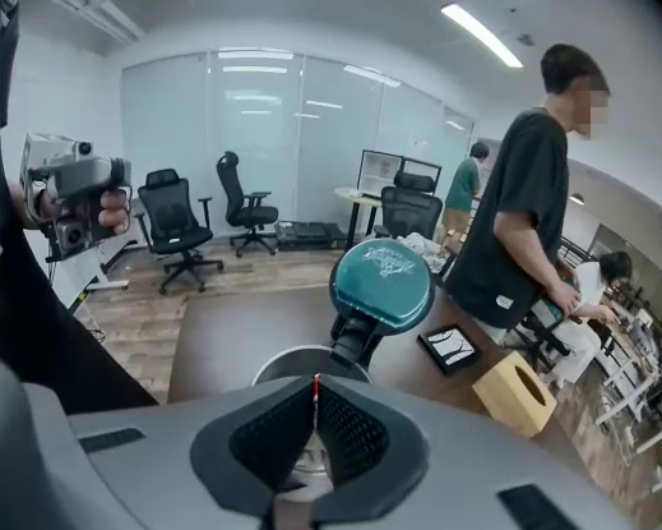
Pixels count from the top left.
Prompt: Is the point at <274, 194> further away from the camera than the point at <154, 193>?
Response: yes

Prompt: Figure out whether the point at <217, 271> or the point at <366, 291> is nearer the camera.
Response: the point at <366, 291>

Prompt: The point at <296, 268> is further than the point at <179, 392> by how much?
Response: 6.0 feet

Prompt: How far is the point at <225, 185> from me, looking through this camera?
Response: 6.1 feet

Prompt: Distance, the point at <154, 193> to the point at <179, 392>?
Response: 7.0 feet

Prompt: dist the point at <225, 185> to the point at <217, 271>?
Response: 3.0 feet

